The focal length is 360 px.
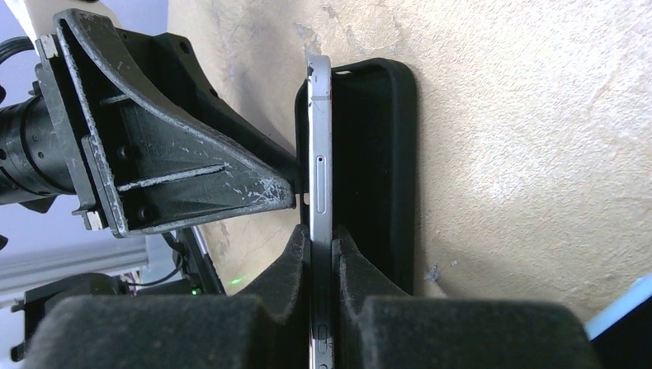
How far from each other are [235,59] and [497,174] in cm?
21.6

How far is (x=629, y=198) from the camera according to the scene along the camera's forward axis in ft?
0.287

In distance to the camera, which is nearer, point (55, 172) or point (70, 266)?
point (55, 172)

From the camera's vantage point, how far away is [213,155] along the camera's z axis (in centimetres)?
16.3

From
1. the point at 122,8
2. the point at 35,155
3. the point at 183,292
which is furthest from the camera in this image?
the point at 122,8

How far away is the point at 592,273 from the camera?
0.095 m

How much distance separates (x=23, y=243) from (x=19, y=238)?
1.7cm

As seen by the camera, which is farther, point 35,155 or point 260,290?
point 35,155

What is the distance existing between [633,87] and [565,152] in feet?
0.068

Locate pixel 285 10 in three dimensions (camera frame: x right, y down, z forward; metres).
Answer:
(-0.023, -0.099, 0.205)

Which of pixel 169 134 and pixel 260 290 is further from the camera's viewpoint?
pixel 169 134

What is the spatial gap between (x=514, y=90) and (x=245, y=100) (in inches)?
7.71

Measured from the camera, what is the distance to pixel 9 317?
294 millimetres

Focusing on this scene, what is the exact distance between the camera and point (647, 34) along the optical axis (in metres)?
0.082

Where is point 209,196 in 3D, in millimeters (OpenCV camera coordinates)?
(-55, 5, 167)

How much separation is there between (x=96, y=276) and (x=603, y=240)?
37.8 cm

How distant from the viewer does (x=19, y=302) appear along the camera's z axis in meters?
0.301

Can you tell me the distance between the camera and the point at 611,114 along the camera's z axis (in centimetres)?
8.9

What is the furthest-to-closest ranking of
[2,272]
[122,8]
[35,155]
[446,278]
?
[2,272]
[122,8]
[35,155]
[446,278]

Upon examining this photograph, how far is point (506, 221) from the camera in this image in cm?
11.4

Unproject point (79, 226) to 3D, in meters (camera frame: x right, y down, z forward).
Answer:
(-0.416, 0.071, 0.598)

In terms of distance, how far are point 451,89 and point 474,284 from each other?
2.72 inches

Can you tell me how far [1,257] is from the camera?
0.564 metres
